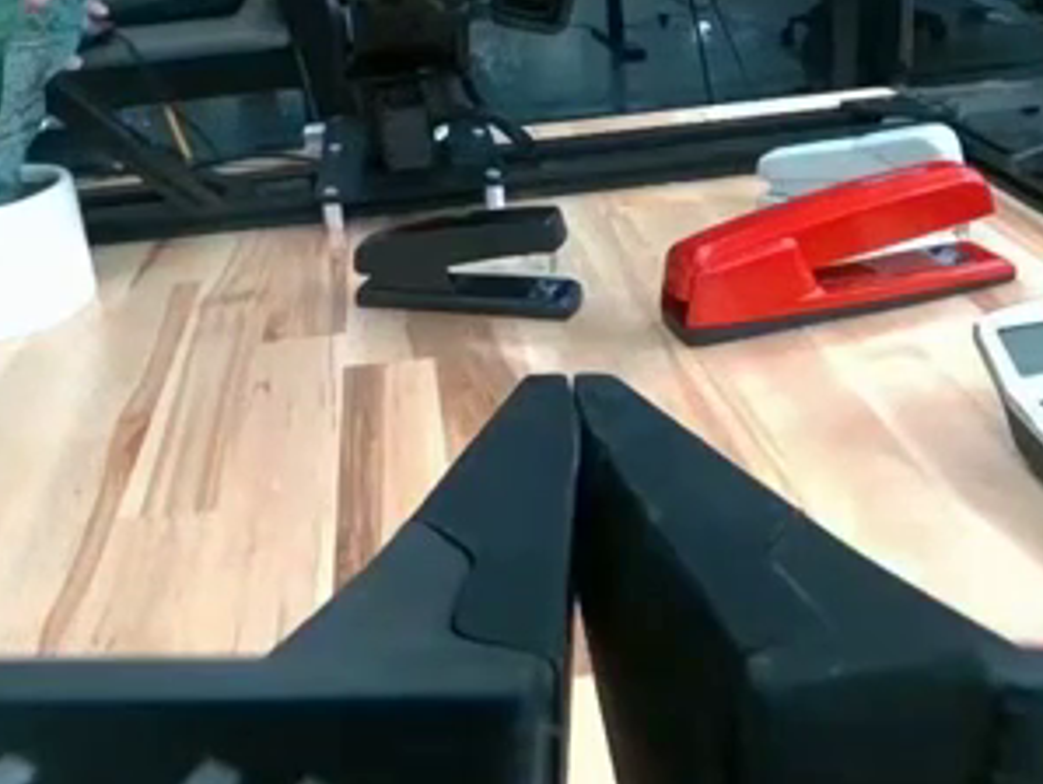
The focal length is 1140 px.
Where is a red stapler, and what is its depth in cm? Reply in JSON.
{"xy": [789, 264], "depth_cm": 53.3}
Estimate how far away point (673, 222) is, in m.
0.690
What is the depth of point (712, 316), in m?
0.529
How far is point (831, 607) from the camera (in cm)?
6.3
